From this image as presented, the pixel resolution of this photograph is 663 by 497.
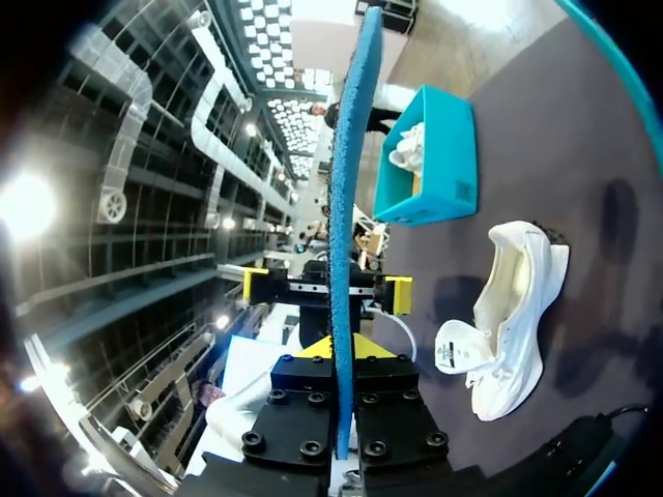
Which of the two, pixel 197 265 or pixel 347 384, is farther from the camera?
pixel 197 265

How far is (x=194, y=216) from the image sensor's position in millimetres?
4884

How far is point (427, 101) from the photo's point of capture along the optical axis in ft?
1.223

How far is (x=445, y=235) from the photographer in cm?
51.8

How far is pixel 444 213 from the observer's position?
0.466m

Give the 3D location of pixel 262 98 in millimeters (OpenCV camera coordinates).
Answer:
(-2921, -5444, 5783)

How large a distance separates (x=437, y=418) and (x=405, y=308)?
45.4cm

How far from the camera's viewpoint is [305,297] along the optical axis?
21.9 cm

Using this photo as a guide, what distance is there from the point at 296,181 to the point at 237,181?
2130 millimetres

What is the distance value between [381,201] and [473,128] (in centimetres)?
40.5

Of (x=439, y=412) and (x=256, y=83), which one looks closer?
(x=439, y=412)

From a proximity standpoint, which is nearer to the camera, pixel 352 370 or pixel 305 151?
pixel 352 370

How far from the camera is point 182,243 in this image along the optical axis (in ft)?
15.020

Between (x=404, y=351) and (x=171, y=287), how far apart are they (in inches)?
219.19

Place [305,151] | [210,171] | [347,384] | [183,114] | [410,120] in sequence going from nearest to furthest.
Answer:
[347,384] < [410,120] < [183,114] < [210,171] < [305,151]

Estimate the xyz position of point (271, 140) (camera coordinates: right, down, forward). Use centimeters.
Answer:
(-276.3, -425.4, 698.9)

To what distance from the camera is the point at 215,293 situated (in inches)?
241.82

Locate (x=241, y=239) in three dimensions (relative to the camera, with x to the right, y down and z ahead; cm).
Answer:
(-373.9, -53.6, 718.8)

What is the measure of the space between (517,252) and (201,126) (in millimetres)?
5675

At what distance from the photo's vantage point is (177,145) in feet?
11.335

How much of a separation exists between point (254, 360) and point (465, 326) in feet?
6.823

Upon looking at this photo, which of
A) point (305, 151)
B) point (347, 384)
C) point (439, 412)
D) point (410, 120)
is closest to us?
point (347, 384)

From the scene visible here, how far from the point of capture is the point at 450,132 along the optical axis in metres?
0.382
